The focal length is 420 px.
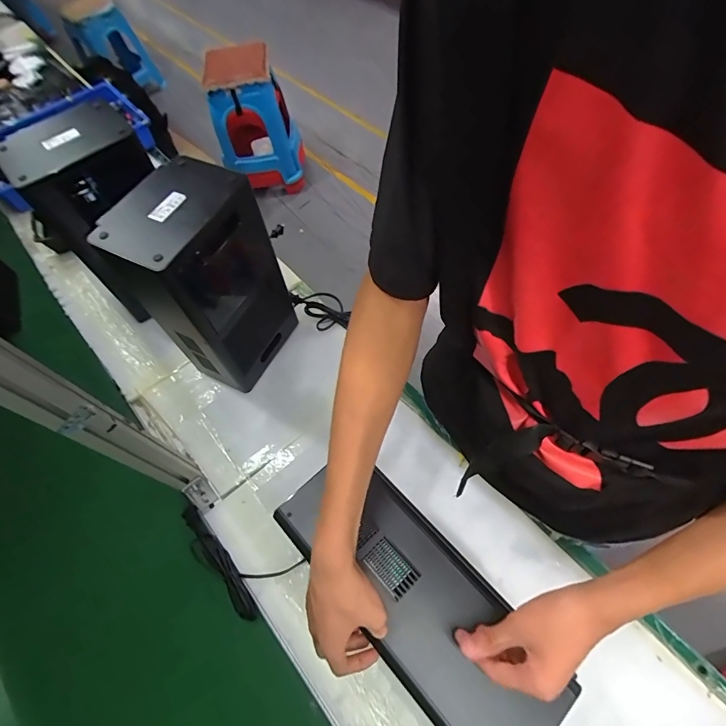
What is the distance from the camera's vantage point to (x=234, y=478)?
73.7 cm

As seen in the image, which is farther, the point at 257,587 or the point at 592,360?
the point at 257,587

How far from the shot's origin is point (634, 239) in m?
0.217

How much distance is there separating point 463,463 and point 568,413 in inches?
15.49

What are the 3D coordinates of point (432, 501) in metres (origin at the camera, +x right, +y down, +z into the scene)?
(0.119, 0.237, 0.716)

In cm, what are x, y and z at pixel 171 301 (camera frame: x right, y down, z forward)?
(-25.7, -8.3, 56.3)

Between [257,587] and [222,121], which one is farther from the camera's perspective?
[222,121]

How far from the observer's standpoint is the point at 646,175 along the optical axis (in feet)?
0.643

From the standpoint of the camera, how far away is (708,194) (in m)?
0.180

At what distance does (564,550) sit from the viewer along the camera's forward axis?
25.94 inches

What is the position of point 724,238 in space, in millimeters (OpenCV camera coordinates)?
(158, -54, 184)

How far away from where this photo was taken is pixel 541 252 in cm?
27.3

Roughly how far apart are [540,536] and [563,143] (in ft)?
2.056

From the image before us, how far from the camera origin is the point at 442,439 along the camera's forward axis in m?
0.761

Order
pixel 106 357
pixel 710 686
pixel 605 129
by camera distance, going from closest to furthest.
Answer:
pixel 605 129, pixel 710 686, pixel 106 357

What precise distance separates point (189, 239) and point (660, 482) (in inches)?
22.64

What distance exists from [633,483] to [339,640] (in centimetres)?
31.1

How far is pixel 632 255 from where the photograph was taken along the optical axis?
222 millimetres

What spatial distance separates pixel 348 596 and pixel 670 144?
1.312ft

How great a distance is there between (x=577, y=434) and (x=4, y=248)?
4.028 feet

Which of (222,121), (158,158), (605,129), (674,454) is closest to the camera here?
(605,129)

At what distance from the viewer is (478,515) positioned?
0.704 metres

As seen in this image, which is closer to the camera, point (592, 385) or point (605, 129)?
point (605, 129)
